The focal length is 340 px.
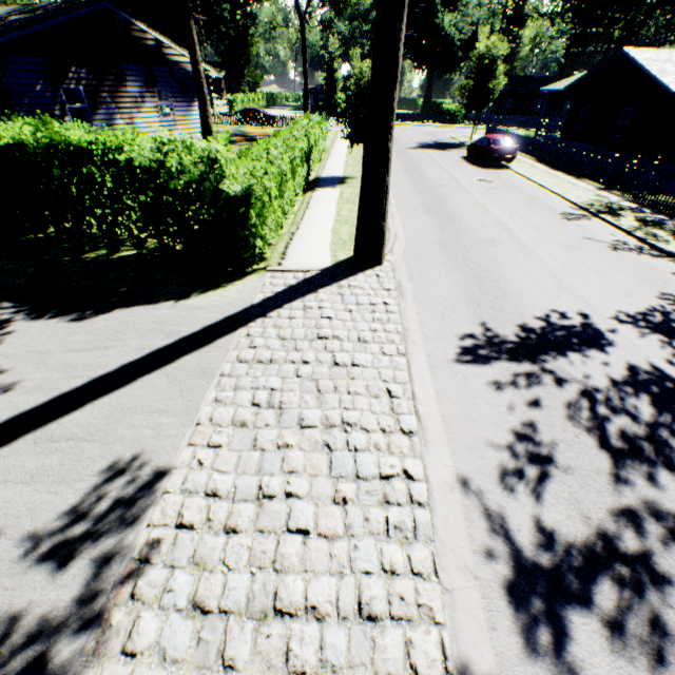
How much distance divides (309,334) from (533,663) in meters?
5.19

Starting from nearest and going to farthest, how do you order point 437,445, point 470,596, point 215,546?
point 470,596 → point 215,546 → point 437,445

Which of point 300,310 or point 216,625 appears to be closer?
point 216,625

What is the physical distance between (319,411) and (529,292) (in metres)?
6.54

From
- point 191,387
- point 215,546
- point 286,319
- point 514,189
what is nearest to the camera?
point 215,546

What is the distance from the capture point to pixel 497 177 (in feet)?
65.8

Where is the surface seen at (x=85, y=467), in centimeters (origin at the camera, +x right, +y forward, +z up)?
(-318, 427, -165)

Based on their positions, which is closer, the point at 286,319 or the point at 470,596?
the point at 470,596

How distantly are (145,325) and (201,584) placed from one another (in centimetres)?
506

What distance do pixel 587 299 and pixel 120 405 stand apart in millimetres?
10176

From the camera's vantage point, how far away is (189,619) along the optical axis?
10.1ft

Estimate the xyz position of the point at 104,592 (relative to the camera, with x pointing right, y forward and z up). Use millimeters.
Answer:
(-2237, 3246, -2450)

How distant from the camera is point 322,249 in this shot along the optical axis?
998 centimetres

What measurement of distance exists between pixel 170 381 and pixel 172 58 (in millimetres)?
22392

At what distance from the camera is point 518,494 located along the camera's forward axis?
4176 mm

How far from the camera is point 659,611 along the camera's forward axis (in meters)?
3.27

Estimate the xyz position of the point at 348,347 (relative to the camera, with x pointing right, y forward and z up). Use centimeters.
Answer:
(21, 632, -19)

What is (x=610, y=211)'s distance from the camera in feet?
47.8

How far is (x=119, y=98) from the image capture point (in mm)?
17406

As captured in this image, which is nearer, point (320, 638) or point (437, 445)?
point (320, 638)

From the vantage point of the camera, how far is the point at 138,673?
279 centimetres

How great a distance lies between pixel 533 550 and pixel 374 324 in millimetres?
4450

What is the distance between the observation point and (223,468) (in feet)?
14.1
